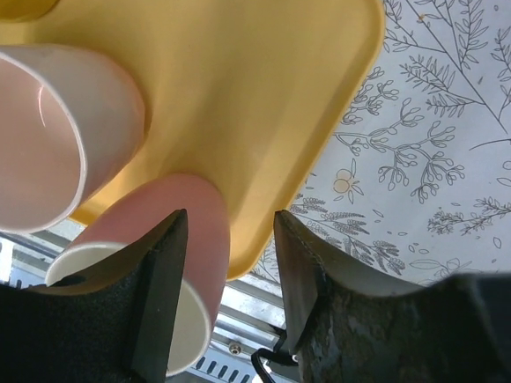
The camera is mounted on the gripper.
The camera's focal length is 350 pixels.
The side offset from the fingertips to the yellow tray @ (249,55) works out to 1.1 cm to the right.
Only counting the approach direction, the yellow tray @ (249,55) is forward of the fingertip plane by 10.7 cm.
